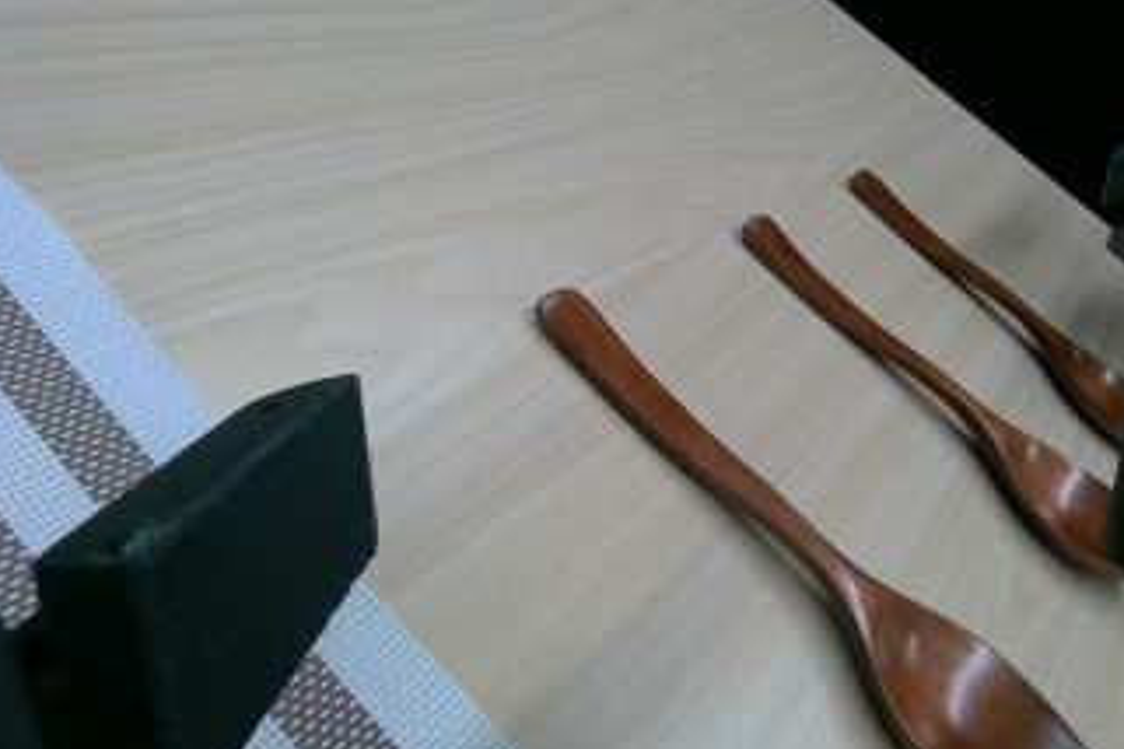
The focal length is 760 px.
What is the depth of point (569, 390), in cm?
20.1
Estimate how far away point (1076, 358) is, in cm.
31.8
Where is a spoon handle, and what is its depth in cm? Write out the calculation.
Pixel: (572, 323)
Endpoints: (545, 299), (847, 597)
Size in pixels = sqrt((847 - 545)**2 + (597 - 299)**2) = 424 px
Actual size ~ 11.0 cm
Distance = focal length * actual size / size in pixels = 760 * 11.0 / 424 = 19.7 cm
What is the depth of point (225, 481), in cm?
6.3
